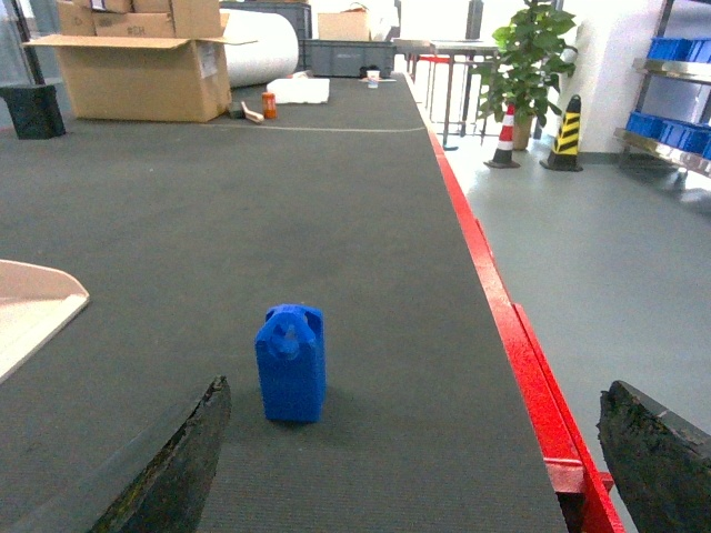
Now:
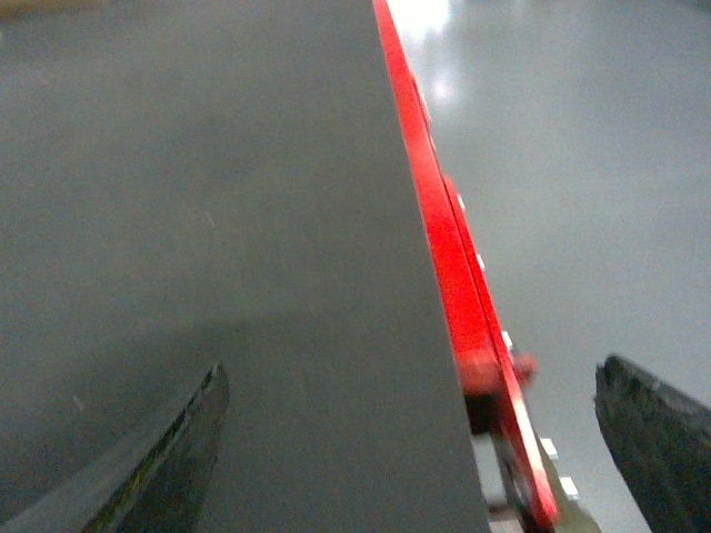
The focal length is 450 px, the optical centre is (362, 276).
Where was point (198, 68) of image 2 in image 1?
[285, 183]
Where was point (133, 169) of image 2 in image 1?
[230, 250]
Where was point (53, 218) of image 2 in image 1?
[158, 277]
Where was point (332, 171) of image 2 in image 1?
[410, 281]
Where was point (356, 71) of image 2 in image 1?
[424, 208]
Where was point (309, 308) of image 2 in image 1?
[399, 388]
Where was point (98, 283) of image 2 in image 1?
[201, 337]
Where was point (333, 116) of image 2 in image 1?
[407, 238]
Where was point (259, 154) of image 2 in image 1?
[343, 258]
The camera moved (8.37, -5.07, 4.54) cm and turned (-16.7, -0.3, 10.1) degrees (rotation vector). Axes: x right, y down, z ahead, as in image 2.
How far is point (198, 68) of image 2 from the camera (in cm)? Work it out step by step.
Match in image 1: (285, 183)
Lens distortion: small
Without the rotation = (285, 183) rotated by (16.7, 0.3, -10.1) degrees = (250, 51)
Disparity in x = 250 - 198 = 52 px
Pixels from centre = 250 - 362 = -112 px
Depth = (focal length × move right - pixels from centre × move ahead) / disparity = (450 × 8.37 - (-112) × 4.54) / 52 = (3766.5 - (-508.48)) / 52 = 4274.98 / 52 = 82.2 cm
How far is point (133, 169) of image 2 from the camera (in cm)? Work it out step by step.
Match in image 1: (230, 250)
Lens distortion: small
Without the rotation = (230, 250) rotated by (16.7, 0.3, -10.1) degrees = (211, 139)
Disparity in x = 211 - 133 = 78 px
Pixels from centre = 211 - 362 = -151 px
Depth = (focal length × move right - pixels from centre × move ahead) / disparity = (450 × 8.37 - (-151) × 4.54) / 78 = (3766.5 - (-685.54)) / 78 = 4452.04 / 78 = 57.1 cm
